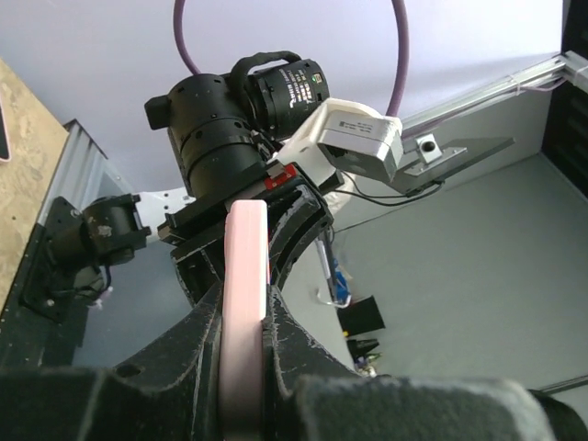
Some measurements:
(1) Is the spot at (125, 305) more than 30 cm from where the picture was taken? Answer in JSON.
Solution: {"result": true}
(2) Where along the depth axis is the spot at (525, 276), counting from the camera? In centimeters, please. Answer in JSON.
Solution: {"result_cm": 280.0}
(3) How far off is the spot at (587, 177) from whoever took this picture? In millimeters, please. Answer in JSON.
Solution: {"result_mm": 2942}
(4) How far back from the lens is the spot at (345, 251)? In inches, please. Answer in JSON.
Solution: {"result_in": 130.9}
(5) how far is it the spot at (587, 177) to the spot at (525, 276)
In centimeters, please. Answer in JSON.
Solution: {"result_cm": 86.6}
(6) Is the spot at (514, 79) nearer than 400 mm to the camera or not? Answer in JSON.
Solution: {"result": false}
